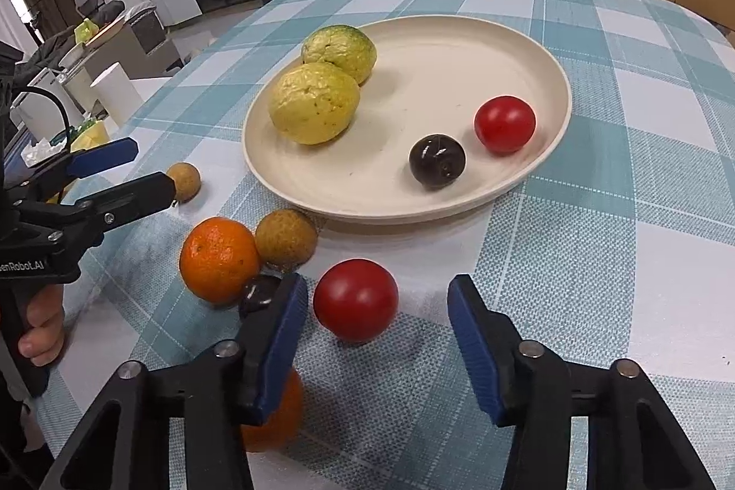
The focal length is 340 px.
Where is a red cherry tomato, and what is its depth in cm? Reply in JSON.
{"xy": [355, 298], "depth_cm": 11.9}
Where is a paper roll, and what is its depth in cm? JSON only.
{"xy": [113, 87], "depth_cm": 49.6}
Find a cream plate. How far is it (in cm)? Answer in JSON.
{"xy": [438, 67], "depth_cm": 24.2}
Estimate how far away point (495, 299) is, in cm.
13.4
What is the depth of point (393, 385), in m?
0.121
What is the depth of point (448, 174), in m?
0.162
